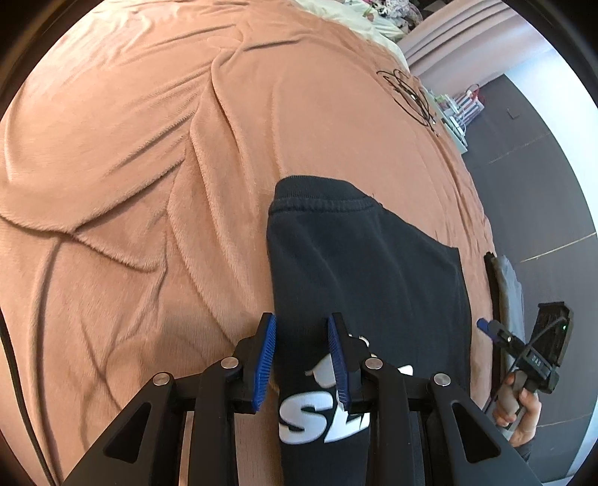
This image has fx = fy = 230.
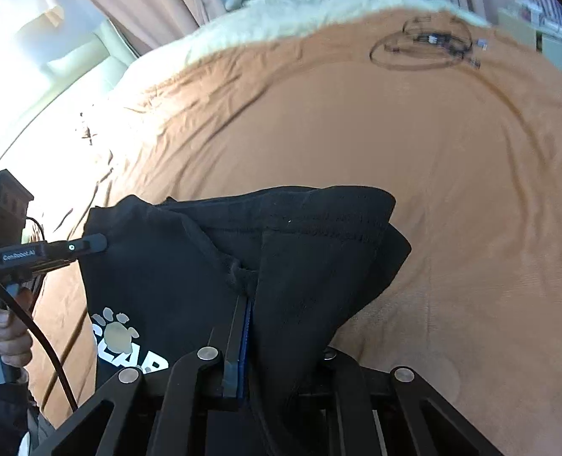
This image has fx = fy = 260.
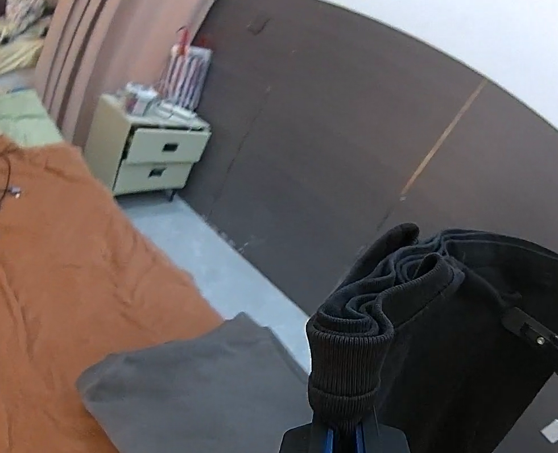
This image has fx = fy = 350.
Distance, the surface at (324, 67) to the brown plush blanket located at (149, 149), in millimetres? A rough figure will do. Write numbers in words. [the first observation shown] Three hundred thirty-three millimetres.
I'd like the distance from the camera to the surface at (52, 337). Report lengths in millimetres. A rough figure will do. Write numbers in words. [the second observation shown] Three hundred seventy-five millimetres.
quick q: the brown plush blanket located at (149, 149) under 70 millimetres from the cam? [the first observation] No.
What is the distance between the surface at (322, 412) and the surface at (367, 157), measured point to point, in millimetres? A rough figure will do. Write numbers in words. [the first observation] Two hundred fifty-one millimetres.
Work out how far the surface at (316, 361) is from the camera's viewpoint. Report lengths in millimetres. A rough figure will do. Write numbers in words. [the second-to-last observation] Eighty-four millimetres.
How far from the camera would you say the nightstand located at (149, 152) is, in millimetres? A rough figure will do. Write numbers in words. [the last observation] One thousand three hundred nine millimetres.
